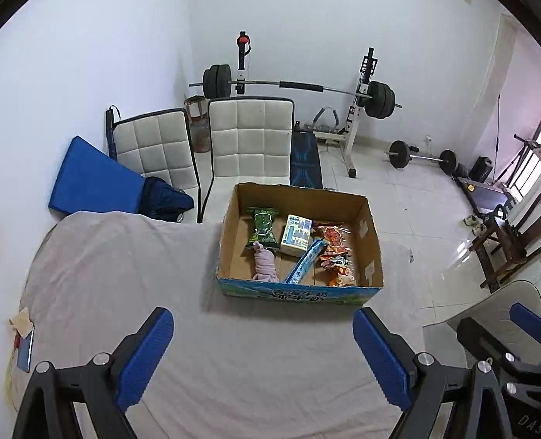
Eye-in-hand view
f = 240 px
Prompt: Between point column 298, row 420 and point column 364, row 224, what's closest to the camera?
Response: point column 298, row 420

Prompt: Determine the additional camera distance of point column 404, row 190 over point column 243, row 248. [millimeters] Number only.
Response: 1313

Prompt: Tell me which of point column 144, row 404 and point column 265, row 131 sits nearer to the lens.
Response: point column 144, row 404

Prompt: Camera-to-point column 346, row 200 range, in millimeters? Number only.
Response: 566

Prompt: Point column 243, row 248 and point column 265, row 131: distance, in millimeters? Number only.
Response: 668

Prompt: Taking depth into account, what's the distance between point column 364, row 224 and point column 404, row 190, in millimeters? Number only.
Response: 1663

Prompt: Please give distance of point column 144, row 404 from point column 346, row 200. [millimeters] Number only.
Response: 643

